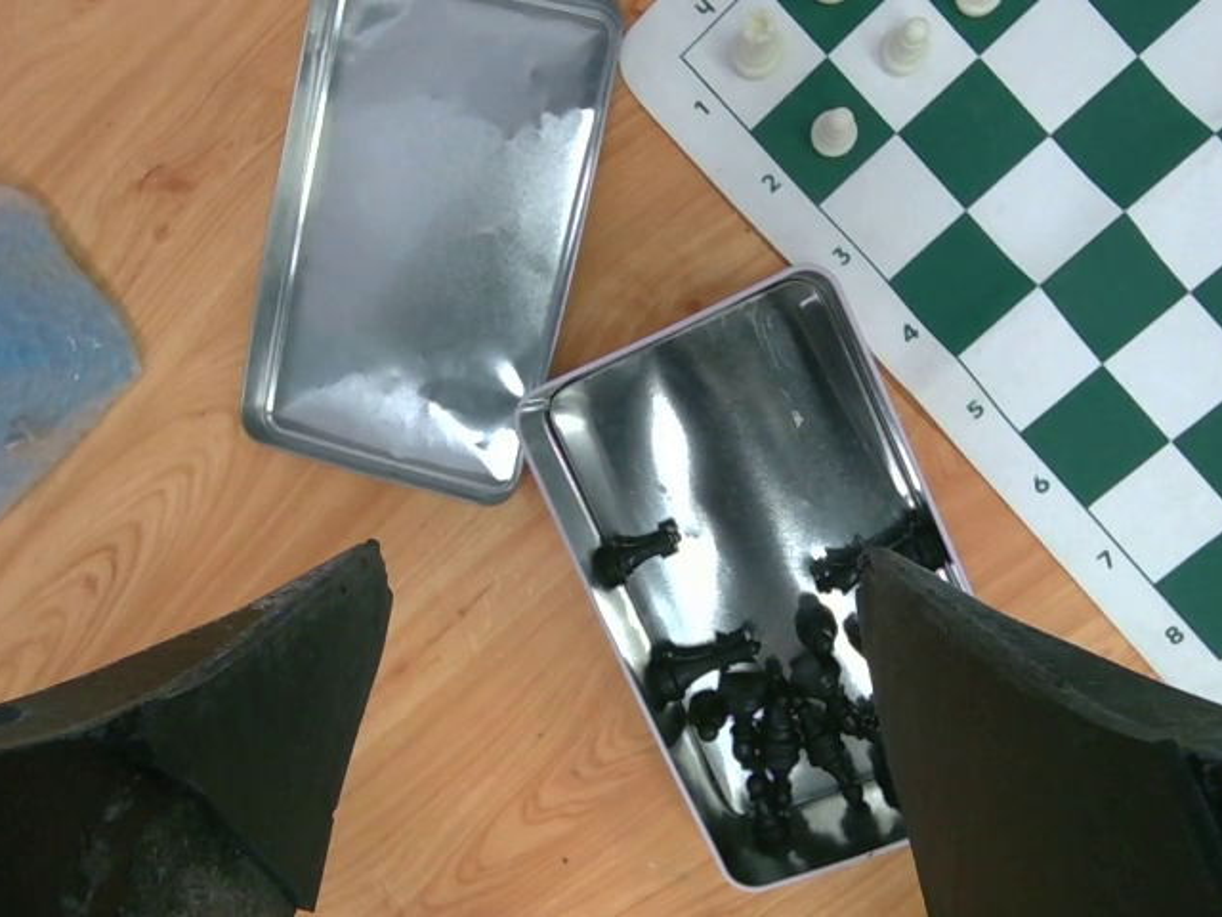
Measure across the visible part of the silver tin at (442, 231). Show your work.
Real size ≈ 12.0 cm
Endpoints: (275, 200), (574, 256)
Size in the image = √((574 - 275)² + (256 - 200)²) = 304 px
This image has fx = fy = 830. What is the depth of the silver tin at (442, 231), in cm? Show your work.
Distance = focal length · real size / size in the image = 830 · 12.0 / 304 = 32.8 cm
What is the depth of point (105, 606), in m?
0.362
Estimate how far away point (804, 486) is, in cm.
31.1
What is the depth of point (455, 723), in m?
0.346
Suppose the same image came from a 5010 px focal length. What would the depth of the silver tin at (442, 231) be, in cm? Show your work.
Distance = focal length · real size / size in the image = 5010 · 12.0 / 304 = 197.8 cm
